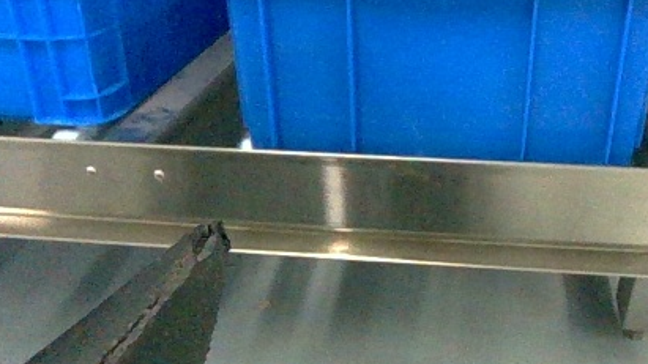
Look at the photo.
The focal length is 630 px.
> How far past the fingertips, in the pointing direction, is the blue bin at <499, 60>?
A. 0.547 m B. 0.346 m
B.
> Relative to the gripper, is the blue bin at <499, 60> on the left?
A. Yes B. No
B.
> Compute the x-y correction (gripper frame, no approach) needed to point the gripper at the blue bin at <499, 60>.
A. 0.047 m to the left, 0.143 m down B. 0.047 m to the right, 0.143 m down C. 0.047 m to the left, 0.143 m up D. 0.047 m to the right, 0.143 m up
B.
